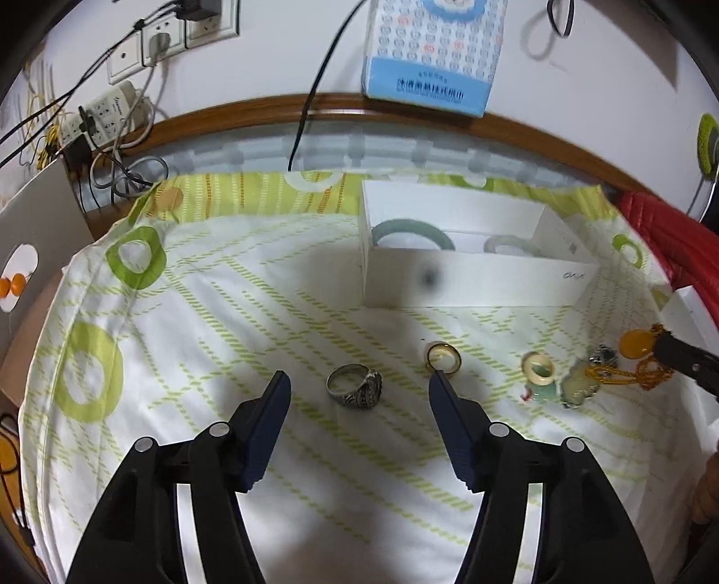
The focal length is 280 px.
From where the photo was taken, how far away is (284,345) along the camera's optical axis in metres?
0.152

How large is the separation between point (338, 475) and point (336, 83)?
41.5cm

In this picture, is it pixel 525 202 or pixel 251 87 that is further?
pixel 251 87

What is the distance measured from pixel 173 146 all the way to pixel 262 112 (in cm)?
18.1

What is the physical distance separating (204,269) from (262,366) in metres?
0.102

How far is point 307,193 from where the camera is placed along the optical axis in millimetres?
258

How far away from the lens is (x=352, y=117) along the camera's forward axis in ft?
0.968

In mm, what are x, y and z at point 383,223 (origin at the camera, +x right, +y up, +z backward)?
(18, 69, -226)

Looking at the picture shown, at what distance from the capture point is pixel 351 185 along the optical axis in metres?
0.266

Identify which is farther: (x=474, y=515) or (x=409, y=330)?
(x=409, y=330)

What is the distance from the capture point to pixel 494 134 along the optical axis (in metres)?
0.301

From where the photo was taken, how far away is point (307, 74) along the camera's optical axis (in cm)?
27.2

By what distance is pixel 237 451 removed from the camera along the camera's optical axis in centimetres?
6.8

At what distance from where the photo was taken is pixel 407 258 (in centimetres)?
14.9

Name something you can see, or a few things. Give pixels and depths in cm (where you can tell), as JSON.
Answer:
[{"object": "silver ring", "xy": [355, 386]}, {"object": "cream jade ring", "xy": [538, 369]}, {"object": "gold ring", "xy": [442, 357]}, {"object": "white box", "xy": [476, 278], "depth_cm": 16.1}, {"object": "green-patterned white cloth", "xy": [225, 315], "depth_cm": 16.2}]

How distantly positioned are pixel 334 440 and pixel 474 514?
80 mm

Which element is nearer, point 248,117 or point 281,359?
point 281,359

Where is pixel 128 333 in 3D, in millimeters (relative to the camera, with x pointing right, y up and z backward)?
(-161, -20, -140)
